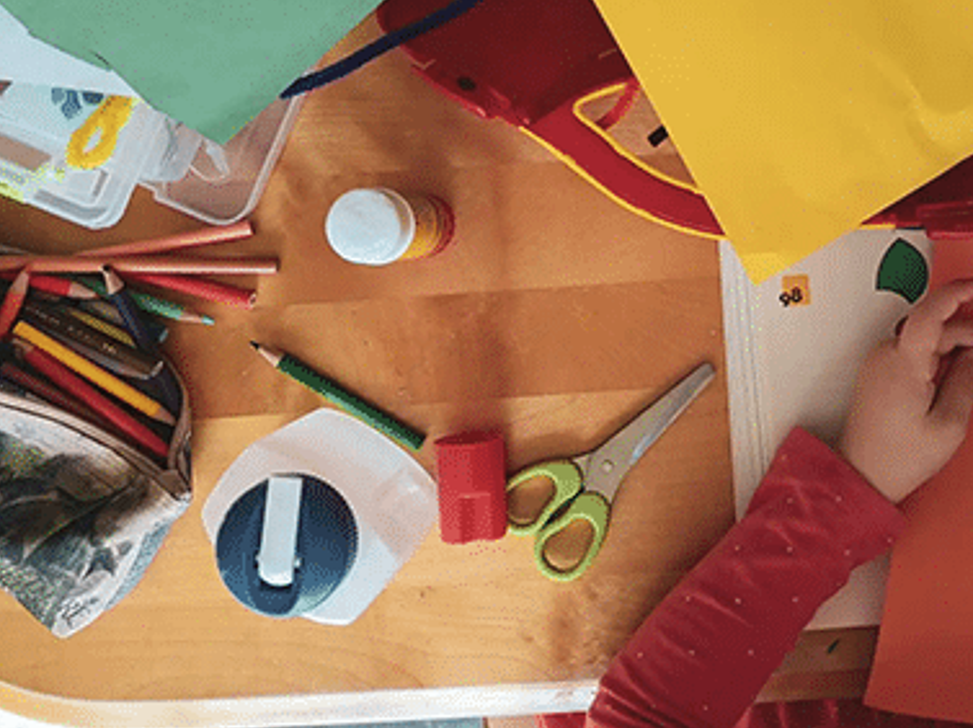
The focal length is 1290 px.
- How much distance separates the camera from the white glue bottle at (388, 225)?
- 57.0 cm.
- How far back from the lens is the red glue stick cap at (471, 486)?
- 60.1 cm.
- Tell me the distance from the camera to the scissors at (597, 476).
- 61.4 cm.
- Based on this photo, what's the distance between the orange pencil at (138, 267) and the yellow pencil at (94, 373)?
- 5.3 cm.
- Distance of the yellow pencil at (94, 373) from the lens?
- 60.4 cm.
